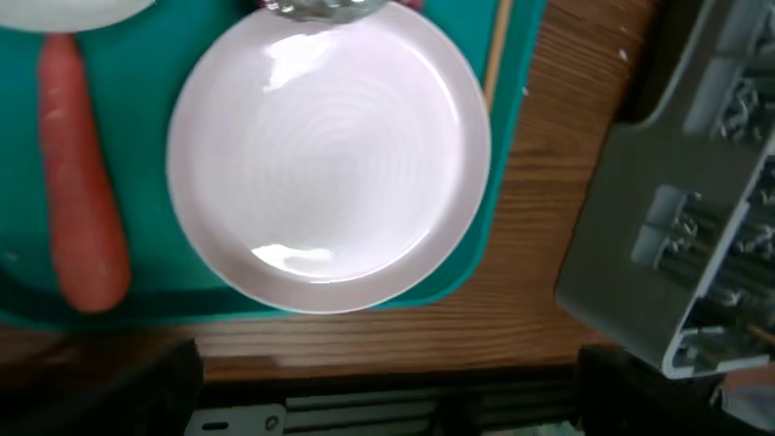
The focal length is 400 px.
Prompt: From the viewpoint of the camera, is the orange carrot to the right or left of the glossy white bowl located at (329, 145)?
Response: left

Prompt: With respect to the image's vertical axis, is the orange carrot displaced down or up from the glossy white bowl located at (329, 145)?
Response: down

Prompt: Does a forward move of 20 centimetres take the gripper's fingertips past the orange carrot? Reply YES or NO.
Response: YES

